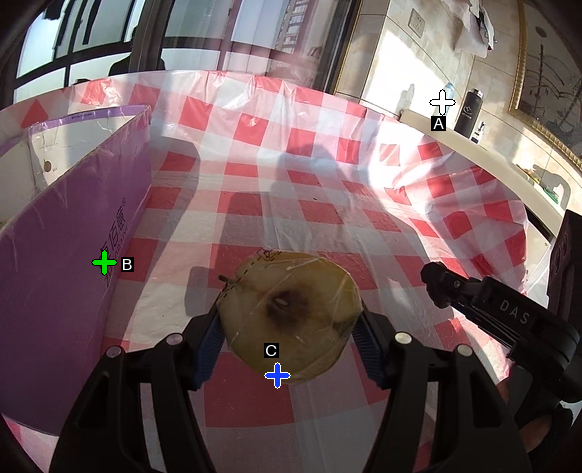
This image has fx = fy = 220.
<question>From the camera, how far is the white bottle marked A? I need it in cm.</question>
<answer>52.9 cm</answer>
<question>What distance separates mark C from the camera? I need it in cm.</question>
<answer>7.9 cm</answer>
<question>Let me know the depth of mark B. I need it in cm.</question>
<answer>11.7 cm</answer>
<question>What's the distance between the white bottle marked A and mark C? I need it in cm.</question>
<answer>87.1 cm</answer>
